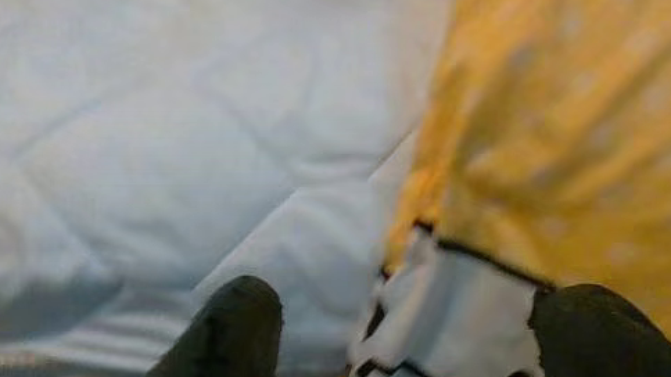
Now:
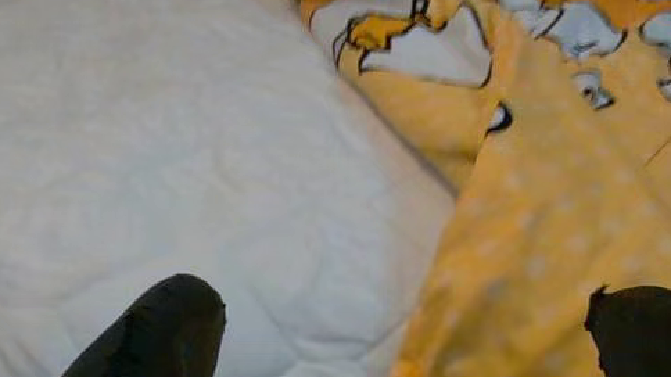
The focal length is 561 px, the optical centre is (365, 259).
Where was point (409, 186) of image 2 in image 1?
out of view
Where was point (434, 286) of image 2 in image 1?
[446, 68]
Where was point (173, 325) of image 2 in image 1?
on the gripper
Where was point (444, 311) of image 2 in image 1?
[460, 95]
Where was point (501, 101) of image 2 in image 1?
out of view
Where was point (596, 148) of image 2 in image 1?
out of view
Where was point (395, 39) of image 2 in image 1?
out of view
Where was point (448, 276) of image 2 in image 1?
[462, 54]
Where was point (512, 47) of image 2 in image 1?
out of view
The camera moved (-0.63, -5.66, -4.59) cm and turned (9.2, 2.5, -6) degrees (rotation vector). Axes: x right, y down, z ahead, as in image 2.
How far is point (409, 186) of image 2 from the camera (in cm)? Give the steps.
In image 1: out of view, so can't triangulate
Depth by eye ≈ 41.9 cm
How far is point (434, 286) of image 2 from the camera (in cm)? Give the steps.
In image 1: (446, 68)
Lens distortion: small
With the camera's turn undone = (446, 68) rotated by (-9.2, -2.5, 6) degrees = (433, 172)
Parallax in y = 172 − 286 = -114 px
Pixels from centre = 172 − 259 = -87 px
Depth = (focal length × move down − pixels from centre × move ahead) / parallax = (561 × (-5.66) − (-87) × (-4.59)) / (-114) = (-3175.26 − 399.33) / (-114) = -3574.59 / (-114) = 31.4 cm
